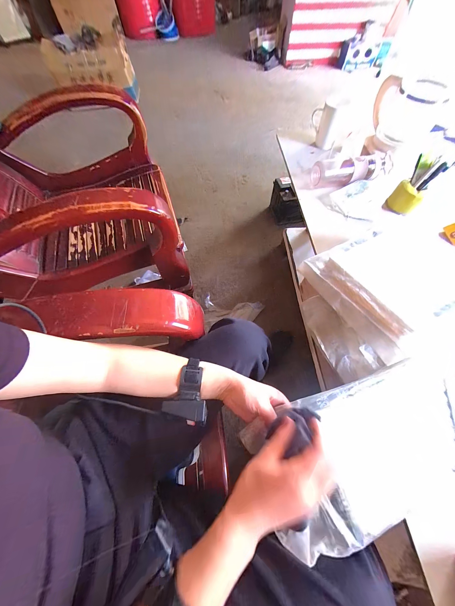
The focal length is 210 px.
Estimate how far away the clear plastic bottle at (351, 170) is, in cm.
67.5
